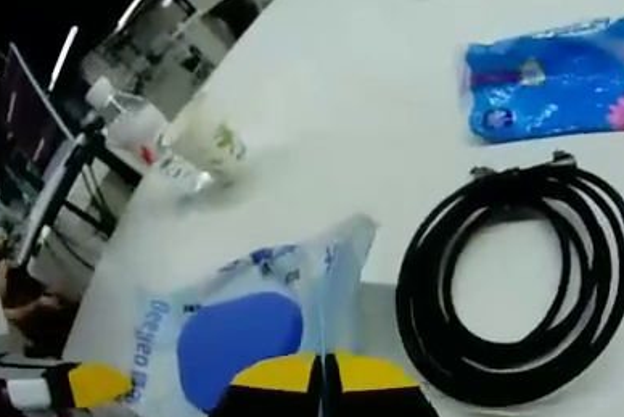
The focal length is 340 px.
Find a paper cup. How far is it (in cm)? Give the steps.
Location: (198, 136)
Endpoints: (193, 163), (227, 122)
Size in pixels = sqrt((227 - 193)^2 + (163 - 122)^2) = 53 px
Physical size ≈ 5.2 cm
Distance from the camera = focal length * physical size / size in pixels = 340 * 5.2 / 53 = 33.4 cm
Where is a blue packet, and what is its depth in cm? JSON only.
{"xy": [563, 79], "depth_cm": 16.7}
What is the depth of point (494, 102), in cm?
19.6
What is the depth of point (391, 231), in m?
0.200
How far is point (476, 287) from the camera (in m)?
0.148
